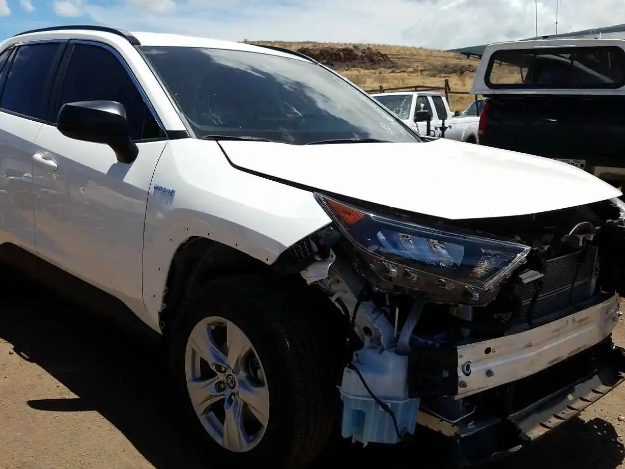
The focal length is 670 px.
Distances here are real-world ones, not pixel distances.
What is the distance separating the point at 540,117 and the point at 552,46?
3.00 ft

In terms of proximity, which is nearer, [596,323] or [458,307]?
[458,307]

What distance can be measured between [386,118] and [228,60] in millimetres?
1042

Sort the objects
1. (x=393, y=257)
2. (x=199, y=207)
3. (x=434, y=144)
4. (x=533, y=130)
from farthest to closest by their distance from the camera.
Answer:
(x=533, y=130) > (x=434, y=144) > (x=199, y=207) > (x=393, y=257)

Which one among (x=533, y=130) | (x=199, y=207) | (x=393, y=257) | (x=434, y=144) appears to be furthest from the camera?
(x=533, y=130)

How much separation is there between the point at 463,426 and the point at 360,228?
79 centimetres

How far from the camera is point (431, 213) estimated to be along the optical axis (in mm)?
2378

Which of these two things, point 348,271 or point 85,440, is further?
point 85,440

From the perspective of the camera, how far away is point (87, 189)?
3427 mm

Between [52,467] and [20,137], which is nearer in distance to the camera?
[52,467]

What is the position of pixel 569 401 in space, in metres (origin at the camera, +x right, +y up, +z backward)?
(1.08, -0.70, -2.85)

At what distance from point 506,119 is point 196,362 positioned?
5.64 metres

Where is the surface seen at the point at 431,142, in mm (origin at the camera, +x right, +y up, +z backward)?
(692, 538, -3933)

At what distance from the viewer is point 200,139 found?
9.99 feet

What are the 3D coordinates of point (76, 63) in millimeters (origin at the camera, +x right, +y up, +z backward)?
(-1400, 1010, -3930)

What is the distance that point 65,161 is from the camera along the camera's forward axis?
3603 millimetres

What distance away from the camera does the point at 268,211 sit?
254 centimetres

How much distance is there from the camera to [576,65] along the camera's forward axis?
24.4ft

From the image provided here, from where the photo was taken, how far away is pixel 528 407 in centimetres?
265

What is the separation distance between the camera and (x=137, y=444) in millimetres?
3158

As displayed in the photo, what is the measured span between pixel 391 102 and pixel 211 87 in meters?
10.8

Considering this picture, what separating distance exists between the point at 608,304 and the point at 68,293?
9.40 feet

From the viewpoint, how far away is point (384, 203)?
7.90ft
